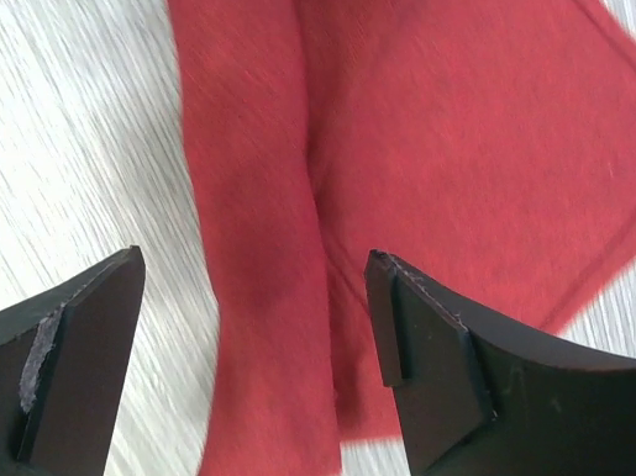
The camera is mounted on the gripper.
Projected onto the approach axis, the distance from the fingertips to the dark red cloth napkin seen at <413, 84> comes to 94 millimeters.
In this image, the dark red cloth napkin seen at <413, 84> sits on the gripper's right.
